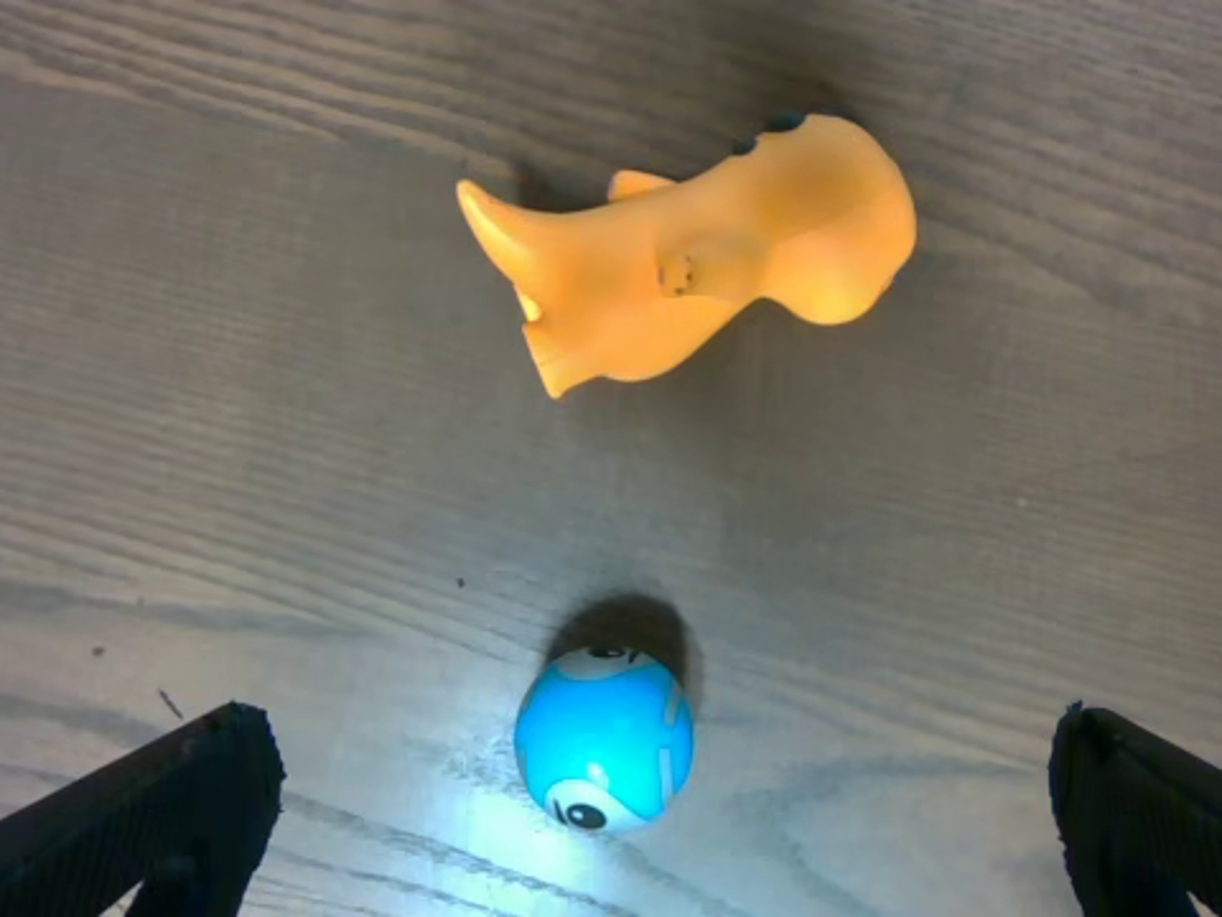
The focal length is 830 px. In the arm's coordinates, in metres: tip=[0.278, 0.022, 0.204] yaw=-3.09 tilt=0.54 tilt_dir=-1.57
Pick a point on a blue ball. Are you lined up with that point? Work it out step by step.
Blue ball: pixel (607, 747)
Going straight down, the gripper lands at: (633, 600)
Error right in the image ≈ -0.007 m
Error up in the image ≈ -0.039 m
Image right, in the arm's axes = (cos(yaw), sin(yaw)) = (cos(-3.09), sin(-3.09)) = (-0.999, -0.052)
Image up, in the arm's axes = (-sin(yaw), cos(yaw)) = (0.052, -0.999)
Move = error right × image right + error up × image up = -0.007 × (-0.999, -0.052) + (-0.039) × (0.052, -0.999) = (0.005, 0.039) m
New position = tip + move = (0.278, 0.022) + (0.005, 0.039) = (0.283, 0.061) m
Length of the move = √(0.005² + 0.039²) = 0.039 m
Lined up (within 0.02 m)? 0.039 ≥ 0.02, so no
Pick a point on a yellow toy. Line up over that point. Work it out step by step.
Yellow toy: pixel (701, 255)
Going straight down, the gripper lands at: (633, 600)
Error right in the image ≈ 0.017 m
Error up in the image ≈ 0.105 m
Image right, in the arm's axes = (cos(yaw), sin(yaw)) = (cos(-3.09), sin(-3.09)) = (-0.999, -0.052)
Image up, in the arm's axes = (-sin(yaw), cos(yaw)) = (0.052, -0.999)
Move = error right × image right + error up × image up = 0.017 × (-0.999, -0.052) + 0.105 × (0.052, -0.999) = (-0.012, -0.106) m
New position = tip + move = (0.278, 0.022) + (-0.012, -0.106) = (0.266, -0.084) m
Length of the move = √((-0.012)² + (-0.106)²) = 0.107 m
Lined up before the move (within 0.02 m)? 0.107 ≥ 0.02, so no
